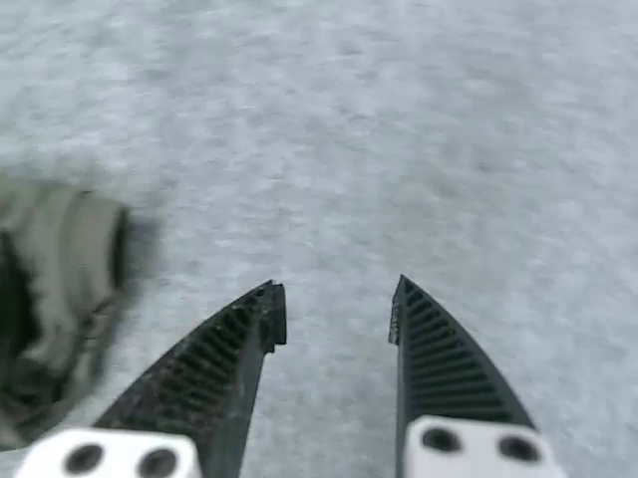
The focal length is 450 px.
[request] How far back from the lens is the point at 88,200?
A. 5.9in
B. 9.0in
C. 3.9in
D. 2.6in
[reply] B
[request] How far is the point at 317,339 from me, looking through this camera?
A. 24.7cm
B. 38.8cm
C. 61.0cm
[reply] A
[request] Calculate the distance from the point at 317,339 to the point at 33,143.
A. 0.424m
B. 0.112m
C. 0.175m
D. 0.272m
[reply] C
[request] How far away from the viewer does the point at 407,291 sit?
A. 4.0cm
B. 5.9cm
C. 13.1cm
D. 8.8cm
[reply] C
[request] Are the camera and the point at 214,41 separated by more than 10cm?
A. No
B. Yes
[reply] B
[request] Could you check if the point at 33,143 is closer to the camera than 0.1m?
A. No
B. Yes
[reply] A
